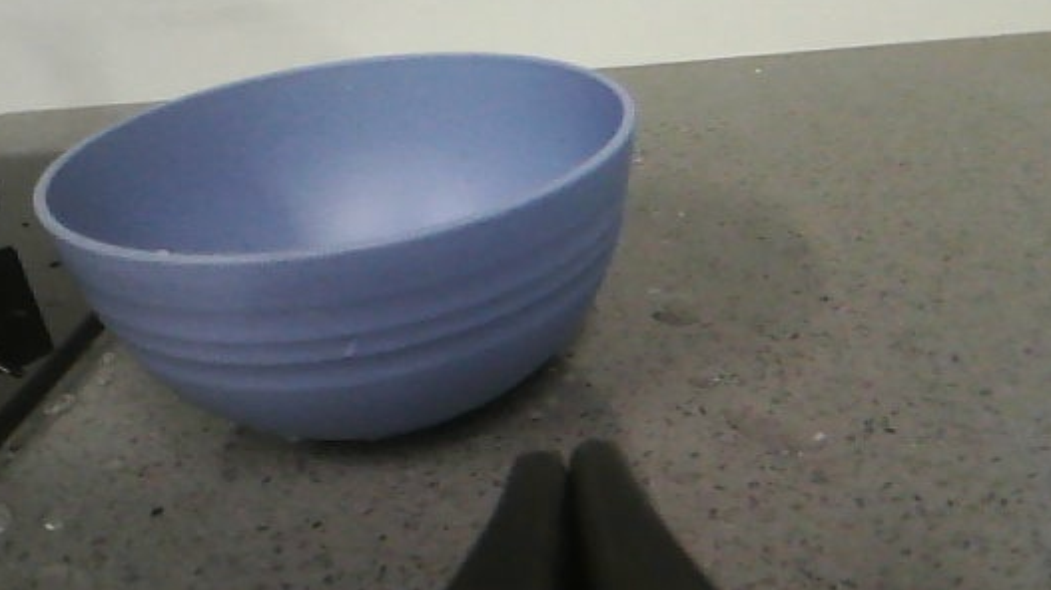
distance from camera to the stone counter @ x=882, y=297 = 29.6 centimetres
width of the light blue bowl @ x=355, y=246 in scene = 12.0 centimetres
